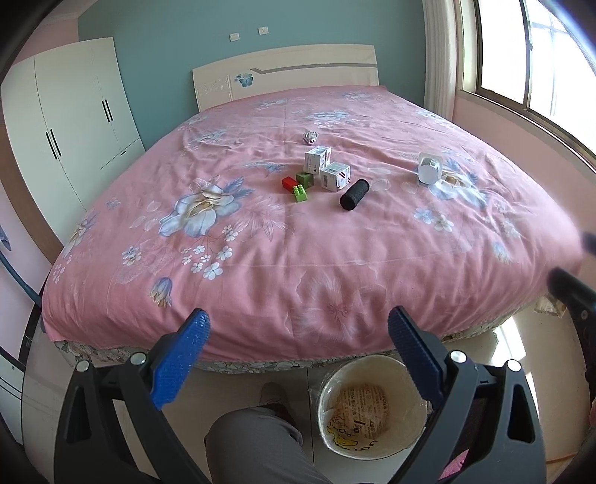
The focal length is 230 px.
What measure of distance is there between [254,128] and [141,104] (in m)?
2.018

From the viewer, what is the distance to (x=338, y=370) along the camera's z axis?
17.14 inches

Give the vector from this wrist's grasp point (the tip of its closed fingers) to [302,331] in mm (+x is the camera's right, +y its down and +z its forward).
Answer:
(4, 89, 186)

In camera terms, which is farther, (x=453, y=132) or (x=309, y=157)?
(x=453, y=132)

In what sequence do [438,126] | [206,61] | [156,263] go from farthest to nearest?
1. [206,61]
2. [438,126]
3. [156,263]

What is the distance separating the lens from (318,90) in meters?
1.593

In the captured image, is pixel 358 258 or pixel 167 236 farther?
pixel 167 236

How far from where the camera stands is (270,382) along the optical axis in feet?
2.157

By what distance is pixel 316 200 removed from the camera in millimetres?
448

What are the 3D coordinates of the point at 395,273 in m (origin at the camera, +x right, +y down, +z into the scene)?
(0.140, 0.039, 0.314)

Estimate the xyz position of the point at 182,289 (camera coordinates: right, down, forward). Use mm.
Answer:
(-188, 67, 325)

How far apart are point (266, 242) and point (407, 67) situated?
2.402m

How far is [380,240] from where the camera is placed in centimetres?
34.9

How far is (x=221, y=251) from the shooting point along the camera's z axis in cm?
37.1

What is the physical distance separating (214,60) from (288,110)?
1287 mm

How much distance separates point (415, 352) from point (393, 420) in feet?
2.045

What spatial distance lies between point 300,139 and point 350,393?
0.866 metres

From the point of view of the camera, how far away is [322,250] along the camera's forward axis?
34.7cm

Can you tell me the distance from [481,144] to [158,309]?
115.4 centimetres

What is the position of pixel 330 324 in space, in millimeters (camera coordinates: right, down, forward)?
(43, 113, 316)

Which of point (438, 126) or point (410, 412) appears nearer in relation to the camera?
point (410, 412)

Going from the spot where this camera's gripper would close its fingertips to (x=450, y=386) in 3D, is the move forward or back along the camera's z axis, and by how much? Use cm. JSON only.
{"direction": "back", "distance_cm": 7.7}

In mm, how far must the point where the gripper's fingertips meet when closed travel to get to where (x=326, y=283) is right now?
194

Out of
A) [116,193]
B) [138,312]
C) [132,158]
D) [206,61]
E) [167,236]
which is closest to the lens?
[138,312]

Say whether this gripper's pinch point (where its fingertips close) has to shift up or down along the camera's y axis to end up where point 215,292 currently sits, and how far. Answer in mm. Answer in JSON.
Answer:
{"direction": "down", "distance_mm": 32}

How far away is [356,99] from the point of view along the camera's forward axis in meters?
1.272

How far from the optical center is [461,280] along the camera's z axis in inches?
11.84
